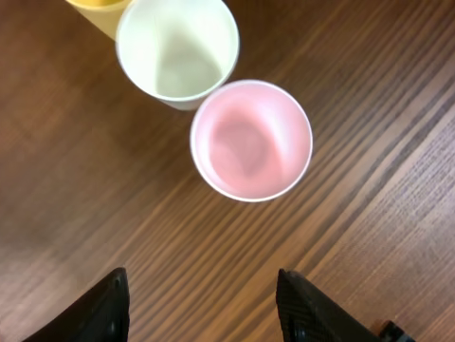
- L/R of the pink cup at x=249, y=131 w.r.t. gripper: right
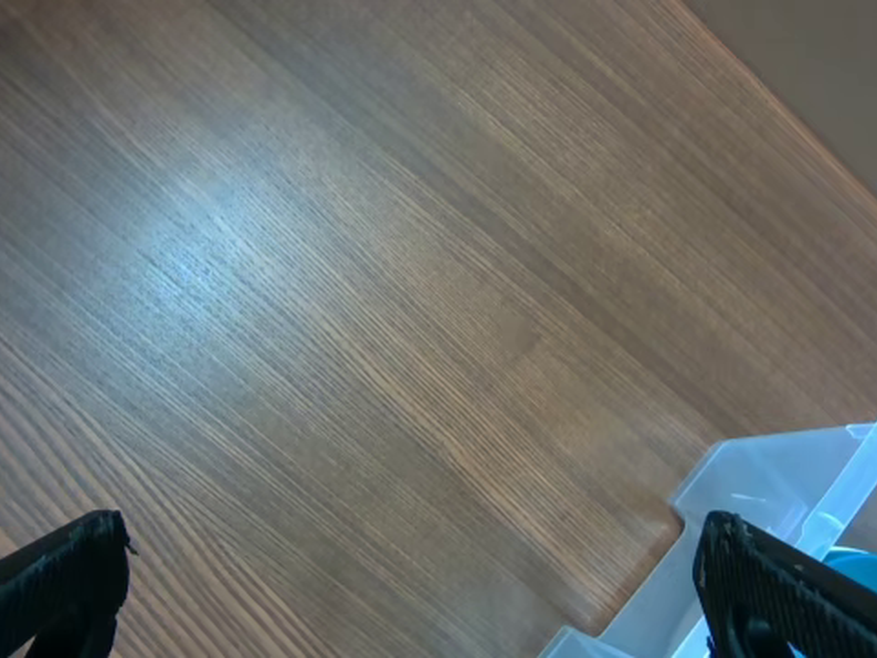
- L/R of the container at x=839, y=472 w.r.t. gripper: right
